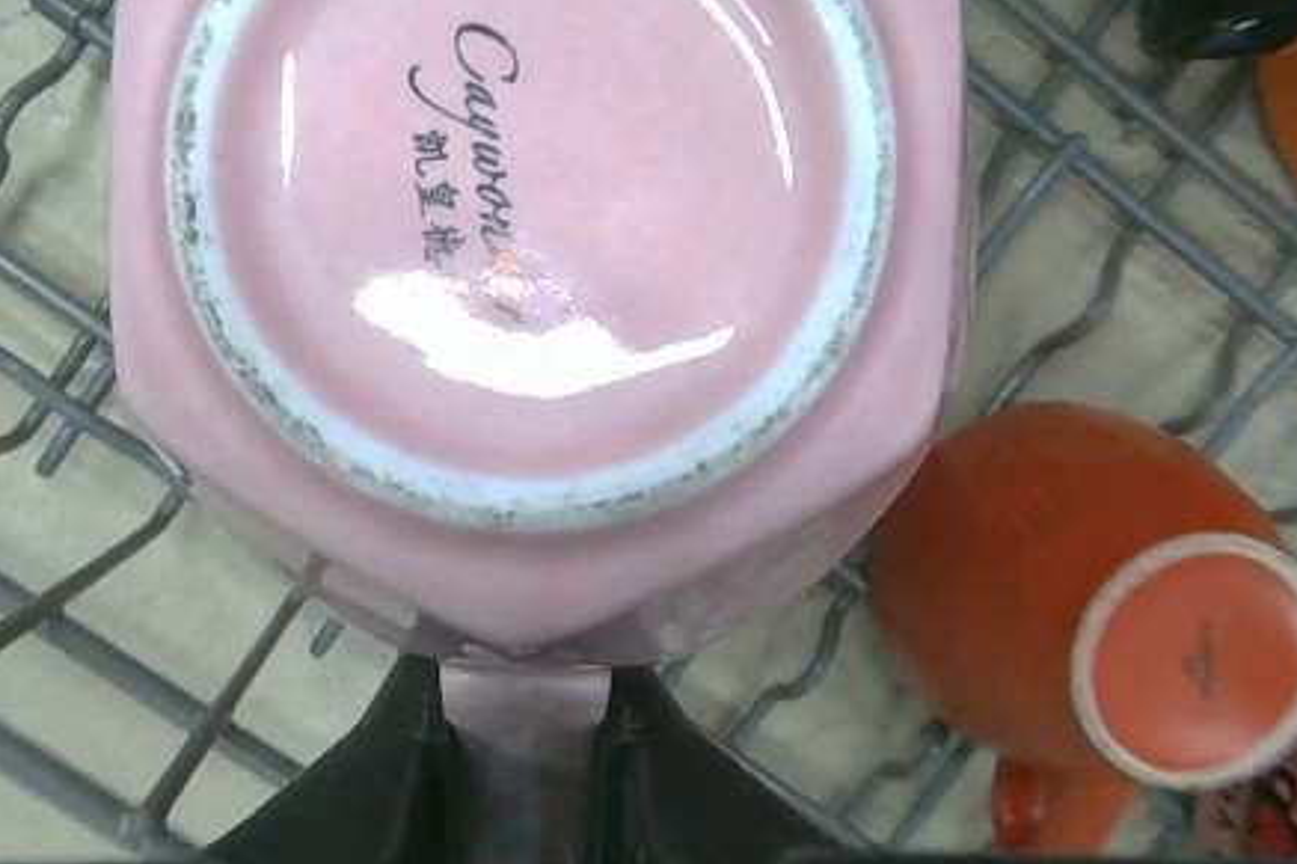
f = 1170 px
- Checking: how far is the orange mug seen at (1087, 598) from the pink ceramic mug seen at (547, 212)?
- 124 millimetres
- The orange mug seen at (1087, 598) width?
- 57 millimetres
- From the camera's point of view, is the orange mug seen at (1087, 598) or the pink ceramic mug seen at (547, 212) farther away?
- the orange mug
